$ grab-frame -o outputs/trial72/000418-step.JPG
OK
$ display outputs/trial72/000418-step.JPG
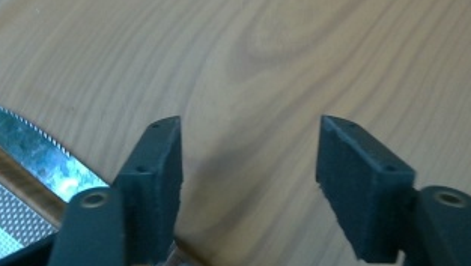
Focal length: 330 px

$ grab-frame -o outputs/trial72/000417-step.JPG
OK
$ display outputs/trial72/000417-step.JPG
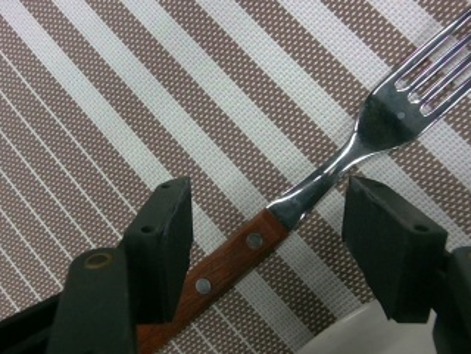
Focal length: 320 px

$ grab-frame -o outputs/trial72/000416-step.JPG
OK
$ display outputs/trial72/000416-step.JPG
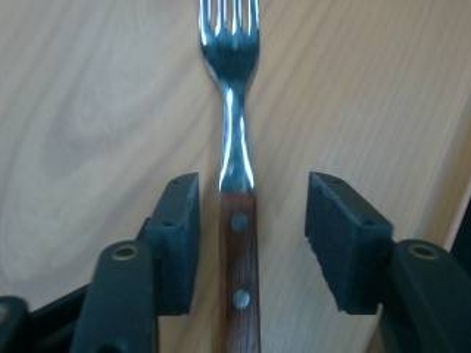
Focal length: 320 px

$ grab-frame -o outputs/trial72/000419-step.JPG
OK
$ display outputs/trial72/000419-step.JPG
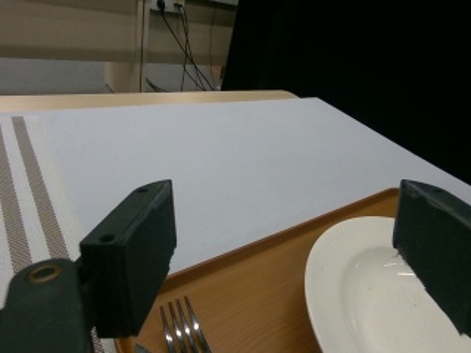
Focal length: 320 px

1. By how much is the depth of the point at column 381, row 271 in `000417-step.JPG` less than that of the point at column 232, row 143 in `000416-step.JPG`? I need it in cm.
4.6 cm
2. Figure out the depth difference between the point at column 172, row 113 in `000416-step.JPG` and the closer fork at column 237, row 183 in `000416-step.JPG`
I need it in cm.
approximately 2.2 cm
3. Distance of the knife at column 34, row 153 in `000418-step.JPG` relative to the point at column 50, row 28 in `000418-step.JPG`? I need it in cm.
approximately 5.8 cm
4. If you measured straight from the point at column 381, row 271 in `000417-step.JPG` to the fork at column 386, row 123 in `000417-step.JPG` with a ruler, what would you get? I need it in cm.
approximately 6.4 cm
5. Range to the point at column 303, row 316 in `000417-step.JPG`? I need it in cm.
approximately 12.4 cm
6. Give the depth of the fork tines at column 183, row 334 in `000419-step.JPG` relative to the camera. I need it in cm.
approximately 20.6 cm
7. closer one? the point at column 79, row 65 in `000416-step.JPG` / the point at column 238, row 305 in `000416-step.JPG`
the point at column 238, row 305 in `000416-step.JPG`
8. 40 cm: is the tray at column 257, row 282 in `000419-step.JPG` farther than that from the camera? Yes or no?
no
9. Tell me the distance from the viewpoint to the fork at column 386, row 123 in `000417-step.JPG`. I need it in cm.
approximately 11.7 cm
